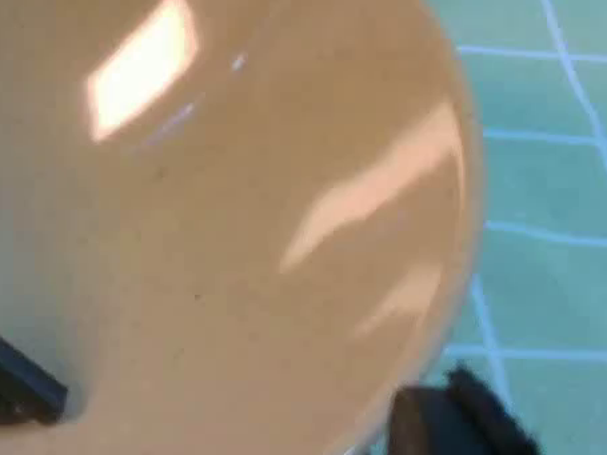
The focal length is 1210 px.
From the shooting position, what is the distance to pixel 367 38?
0.217m

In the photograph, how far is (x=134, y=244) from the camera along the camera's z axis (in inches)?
9.67

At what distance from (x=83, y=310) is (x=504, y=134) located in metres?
0.151

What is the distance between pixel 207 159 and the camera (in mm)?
243

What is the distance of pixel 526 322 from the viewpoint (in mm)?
299

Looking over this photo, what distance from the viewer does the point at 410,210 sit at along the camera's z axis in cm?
19.0

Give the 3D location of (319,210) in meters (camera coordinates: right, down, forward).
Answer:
(0.003, -0.003, 0.214)

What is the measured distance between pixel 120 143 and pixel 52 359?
0.050m

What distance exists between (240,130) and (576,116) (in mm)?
148

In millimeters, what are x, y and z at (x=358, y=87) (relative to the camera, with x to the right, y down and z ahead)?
(10, -25, 217)

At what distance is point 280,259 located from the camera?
8.55 inches

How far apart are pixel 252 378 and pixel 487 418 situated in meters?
0.089

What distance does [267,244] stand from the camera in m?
0.222

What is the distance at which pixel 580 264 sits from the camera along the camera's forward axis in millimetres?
316

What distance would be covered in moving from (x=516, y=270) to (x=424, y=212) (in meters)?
0.129

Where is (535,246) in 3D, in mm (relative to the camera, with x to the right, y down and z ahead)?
(57, 4, 318)

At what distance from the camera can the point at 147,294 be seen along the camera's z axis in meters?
0.237
